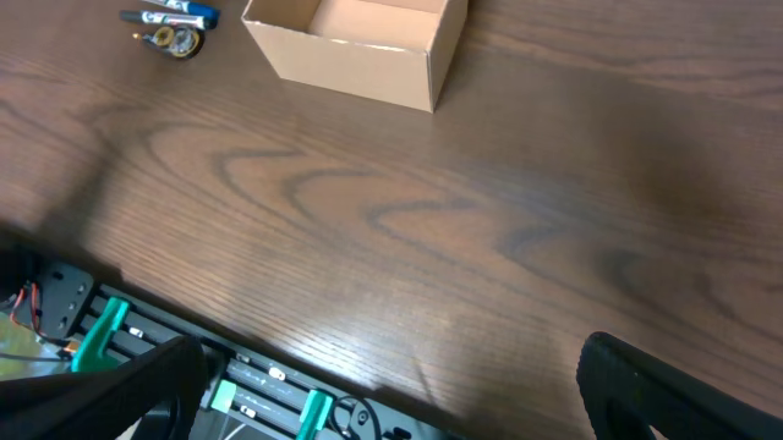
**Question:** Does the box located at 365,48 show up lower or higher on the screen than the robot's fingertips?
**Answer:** Higher

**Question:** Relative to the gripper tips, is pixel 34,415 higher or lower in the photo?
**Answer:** Lower

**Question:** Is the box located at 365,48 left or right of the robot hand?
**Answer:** Left

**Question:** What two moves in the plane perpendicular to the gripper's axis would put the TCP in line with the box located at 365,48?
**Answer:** 0.023 meters left and 0.063 meters up

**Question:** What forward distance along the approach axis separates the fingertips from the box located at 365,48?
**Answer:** Around 0.316 meters

